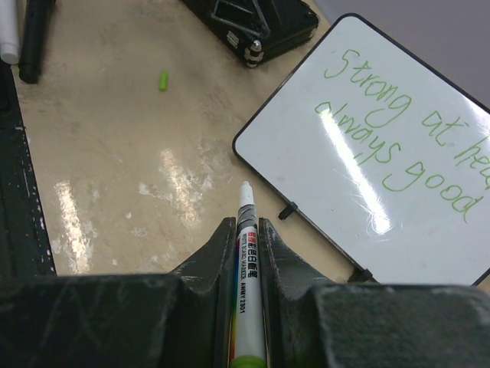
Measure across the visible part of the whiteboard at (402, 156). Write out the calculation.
Actual span ≈ 29.2 cm
Opposite edges: (330, 239), (460, 91)
Span in the image = sqrt((460 - 330)^2 + (239 - 91)^2) = 197 px
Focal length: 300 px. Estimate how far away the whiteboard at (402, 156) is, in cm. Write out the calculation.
Distance = focal length * actual span / span in the image = 300 * 29.2 / 197 = 44.5 cm
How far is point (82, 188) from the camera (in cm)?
45.3
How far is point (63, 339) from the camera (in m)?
0.030
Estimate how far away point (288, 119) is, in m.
0.494
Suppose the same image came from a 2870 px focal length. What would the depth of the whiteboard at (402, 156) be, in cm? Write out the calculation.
Distance = focal length * actual span / span in the image = 2870 * 29.2 / 197 = 425.4 cm
